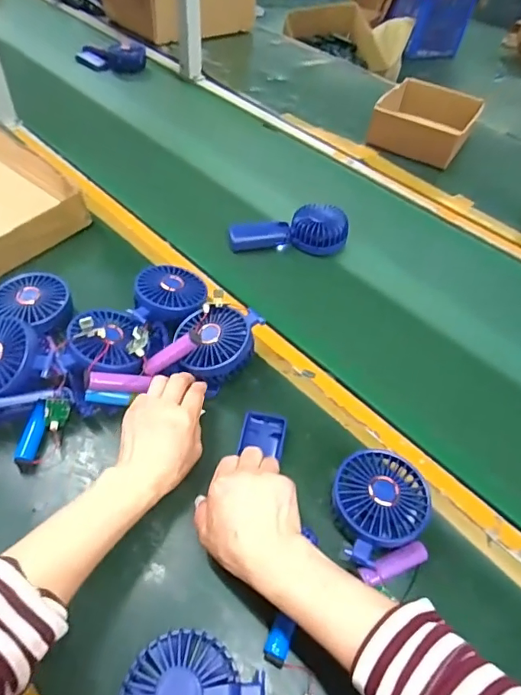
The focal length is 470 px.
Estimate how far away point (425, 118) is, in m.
0.973
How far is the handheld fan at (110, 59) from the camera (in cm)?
114.7
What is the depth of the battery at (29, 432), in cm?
47.5
